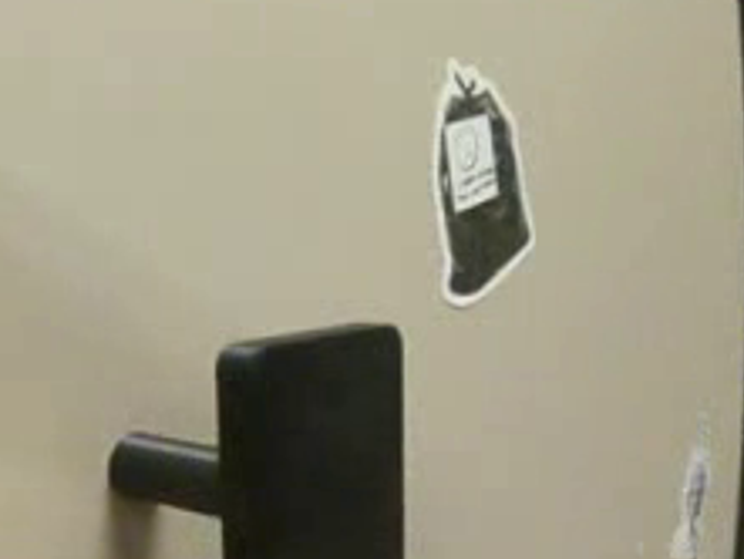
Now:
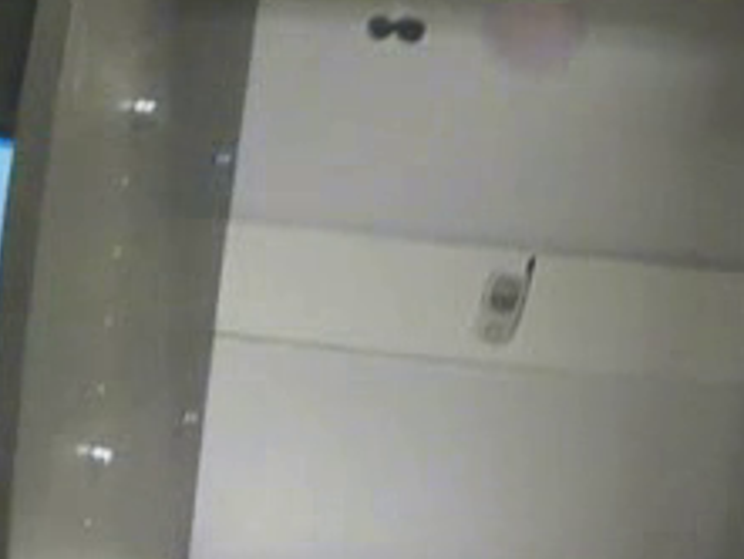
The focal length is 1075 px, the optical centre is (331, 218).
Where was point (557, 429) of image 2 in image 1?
hidden
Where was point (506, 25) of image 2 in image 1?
hidden
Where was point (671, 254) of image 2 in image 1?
hidden
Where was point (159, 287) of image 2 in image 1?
out of view
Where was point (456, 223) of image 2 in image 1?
hidden
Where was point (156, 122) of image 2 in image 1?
out of view
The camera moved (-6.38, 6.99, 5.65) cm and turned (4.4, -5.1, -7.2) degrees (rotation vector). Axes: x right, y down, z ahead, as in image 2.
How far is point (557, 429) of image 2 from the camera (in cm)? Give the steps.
Match in image 1: hidden, so can't triangulate
Depth ≈ 65.4 cm
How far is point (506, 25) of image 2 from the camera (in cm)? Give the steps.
Match in image 1: hidden, so can't triangulate
Depth ≈ 67.5 cm
